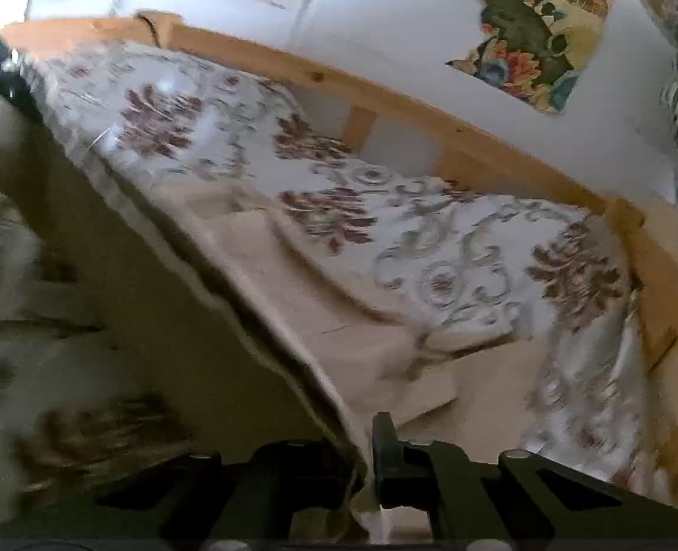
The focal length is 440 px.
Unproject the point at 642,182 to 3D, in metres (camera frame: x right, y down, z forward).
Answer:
(0.599, -0.200, 0.720)

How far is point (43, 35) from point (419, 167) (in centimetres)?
76.3

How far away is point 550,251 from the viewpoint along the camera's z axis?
0.588 m

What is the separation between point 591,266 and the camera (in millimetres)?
574

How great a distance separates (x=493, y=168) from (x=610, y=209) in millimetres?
231

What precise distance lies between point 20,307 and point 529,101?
2.803 ft

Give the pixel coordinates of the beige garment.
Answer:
[295,287]

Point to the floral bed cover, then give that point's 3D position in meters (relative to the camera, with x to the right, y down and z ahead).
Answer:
(444, 239), at (0.154, -0.053, 0.634)

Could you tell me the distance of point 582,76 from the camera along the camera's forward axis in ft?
2.266

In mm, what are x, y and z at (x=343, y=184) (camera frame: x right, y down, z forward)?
(7, -149, 720)

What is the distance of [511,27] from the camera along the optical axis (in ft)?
2.297

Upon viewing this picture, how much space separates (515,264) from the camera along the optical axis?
0.582 meters

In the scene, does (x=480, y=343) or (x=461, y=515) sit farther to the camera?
(x=480, y=343)

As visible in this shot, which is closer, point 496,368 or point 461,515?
point 461,515

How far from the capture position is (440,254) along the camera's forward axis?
61.3cm

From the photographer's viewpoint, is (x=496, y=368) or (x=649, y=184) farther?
(x=649, y=184)

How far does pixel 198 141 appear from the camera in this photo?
694 millimetres

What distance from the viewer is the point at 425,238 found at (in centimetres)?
63.1

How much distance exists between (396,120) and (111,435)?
2.318 feet
